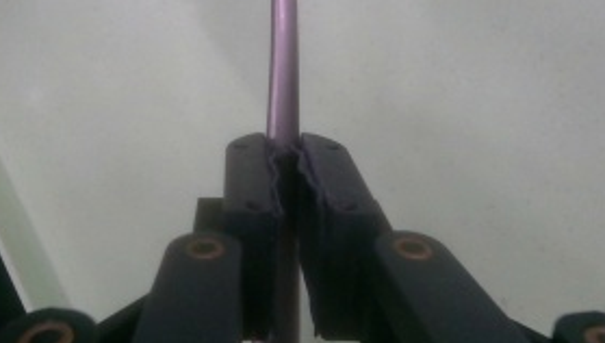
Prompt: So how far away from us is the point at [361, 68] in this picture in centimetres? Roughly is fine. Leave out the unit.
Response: 15

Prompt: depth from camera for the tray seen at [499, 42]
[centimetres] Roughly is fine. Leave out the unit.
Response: 15

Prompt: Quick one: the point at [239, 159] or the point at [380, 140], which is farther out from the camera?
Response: point at [380, 140]

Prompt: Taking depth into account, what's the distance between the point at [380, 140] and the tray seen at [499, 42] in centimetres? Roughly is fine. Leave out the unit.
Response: 5

